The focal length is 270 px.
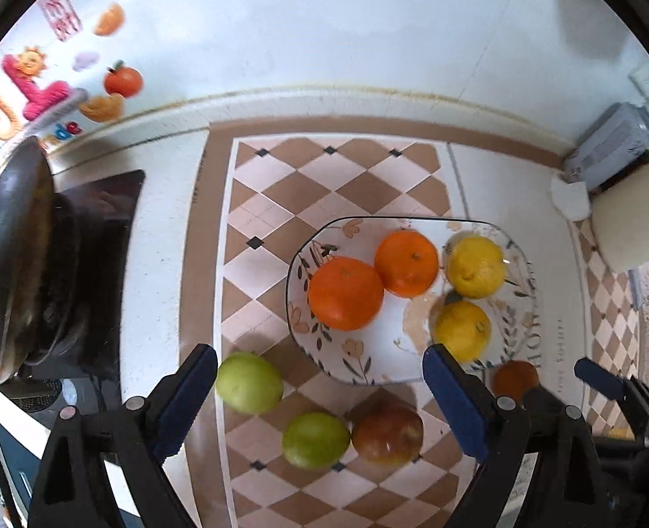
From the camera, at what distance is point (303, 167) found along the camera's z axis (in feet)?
0.997

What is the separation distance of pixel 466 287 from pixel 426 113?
24.5 cm

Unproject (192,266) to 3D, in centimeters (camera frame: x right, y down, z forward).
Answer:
(-14.2, 0.2, 26.9)

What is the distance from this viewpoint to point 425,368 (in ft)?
0.357

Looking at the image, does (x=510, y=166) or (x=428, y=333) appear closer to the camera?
(x=428, y=333)

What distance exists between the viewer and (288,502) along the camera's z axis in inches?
8.14

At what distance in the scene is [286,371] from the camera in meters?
0.247

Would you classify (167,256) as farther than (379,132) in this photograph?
No

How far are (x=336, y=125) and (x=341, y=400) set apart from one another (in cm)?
32.3

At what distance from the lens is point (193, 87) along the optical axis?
26.0 centimetres

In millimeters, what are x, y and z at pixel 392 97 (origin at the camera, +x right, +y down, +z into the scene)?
(87, -212, 292)

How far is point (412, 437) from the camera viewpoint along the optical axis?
0.604ft

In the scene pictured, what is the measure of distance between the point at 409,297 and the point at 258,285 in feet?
0.499

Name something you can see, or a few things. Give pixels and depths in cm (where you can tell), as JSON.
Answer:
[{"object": "grey box", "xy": [610, 145]}, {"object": "cream container", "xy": [627, 216]}, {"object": "red-brown apple", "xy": [387, 434], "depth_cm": 18.3}, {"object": "checkered mat", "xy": [339, 180], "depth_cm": 30.1}, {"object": "glass plate", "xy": [361, 367]}, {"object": "dark pan", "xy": [11, 260]}]

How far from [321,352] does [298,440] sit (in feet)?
0.267

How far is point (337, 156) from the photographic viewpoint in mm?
309

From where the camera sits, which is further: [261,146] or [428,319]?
[261,146]

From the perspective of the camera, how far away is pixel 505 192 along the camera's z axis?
1.016 feet
